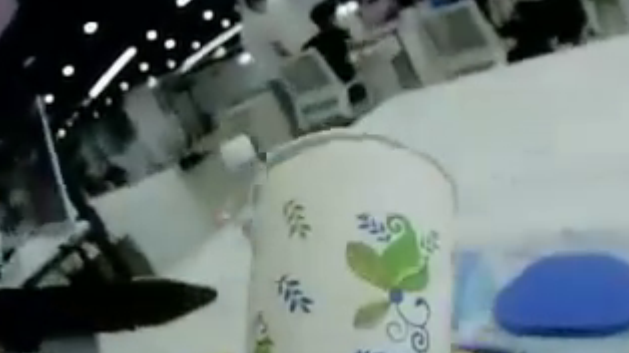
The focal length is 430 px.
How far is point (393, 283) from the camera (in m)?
0.092
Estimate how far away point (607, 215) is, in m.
0.311
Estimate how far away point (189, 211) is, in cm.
211.4
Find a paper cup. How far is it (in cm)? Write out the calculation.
Location: (355, 213)
Endpoints: (251, 285), (449, 296)
Apparent size = sqrt((449 - 251)**2 + (296 - 285)**2) = 198 px
Actual size ~ 4.8 cm
Distance = focal length * actual size / apparent size = 430 * 4.8 / 198 = 10.4 cm
